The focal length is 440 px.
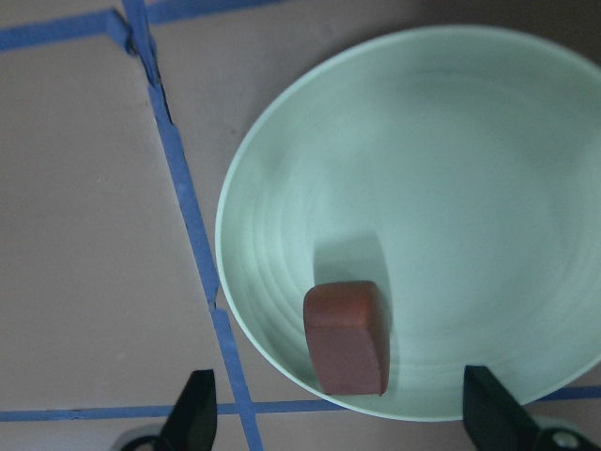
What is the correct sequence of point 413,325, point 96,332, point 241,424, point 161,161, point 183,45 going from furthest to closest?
point 241,424, point 96,332, point 413,325, point 161,161, point 183,45

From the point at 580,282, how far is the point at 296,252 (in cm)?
14.0

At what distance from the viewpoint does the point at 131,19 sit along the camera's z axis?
0.619 ft

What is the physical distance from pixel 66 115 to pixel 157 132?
4.5 centimetres

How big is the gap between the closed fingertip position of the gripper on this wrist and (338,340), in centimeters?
3.5

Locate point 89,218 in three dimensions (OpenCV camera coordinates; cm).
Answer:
(-11.3, -0.5, 23.1)

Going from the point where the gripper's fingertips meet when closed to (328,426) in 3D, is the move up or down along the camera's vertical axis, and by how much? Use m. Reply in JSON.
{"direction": "down", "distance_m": 0.071}

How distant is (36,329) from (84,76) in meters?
0.162

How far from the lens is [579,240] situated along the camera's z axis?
0.673 ft

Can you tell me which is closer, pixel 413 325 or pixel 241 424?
pixel 413 325

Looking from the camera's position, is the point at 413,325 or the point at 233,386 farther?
the point at 233,386

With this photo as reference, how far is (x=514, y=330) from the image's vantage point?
22.8 centimetres

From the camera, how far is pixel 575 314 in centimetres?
21.5

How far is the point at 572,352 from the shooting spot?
21.6 centimetres

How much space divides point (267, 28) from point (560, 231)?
16.4 cm

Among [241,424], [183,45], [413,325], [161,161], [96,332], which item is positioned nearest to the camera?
[183,45]

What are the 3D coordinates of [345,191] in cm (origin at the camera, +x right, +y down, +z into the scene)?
(2.0, -1.7, 20.8)

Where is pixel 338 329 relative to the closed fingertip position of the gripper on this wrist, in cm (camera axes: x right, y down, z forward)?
(0.3, -1.3, 3.1)

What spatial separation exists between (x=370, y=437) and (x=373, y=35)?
0.240 metres

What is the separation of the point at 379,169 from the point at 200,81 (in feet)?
0.299

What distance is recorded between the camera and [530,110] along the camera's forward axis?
18.3 centimetres

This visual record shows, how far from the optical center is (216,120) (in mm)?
204

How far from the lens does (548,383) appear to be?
0.219m

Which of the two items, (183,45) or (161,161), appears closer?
(183,45)

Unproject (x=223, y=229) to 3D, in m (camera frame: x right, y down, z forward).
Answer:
(-0.036, 0.001, 0.198)

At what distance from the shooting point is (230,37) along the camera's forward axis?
18.8 cm

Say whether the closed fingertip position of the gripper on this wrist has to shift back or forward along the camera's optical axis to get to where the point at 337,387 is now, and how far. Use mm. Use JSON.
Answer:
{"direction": "forward", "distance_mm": 51}
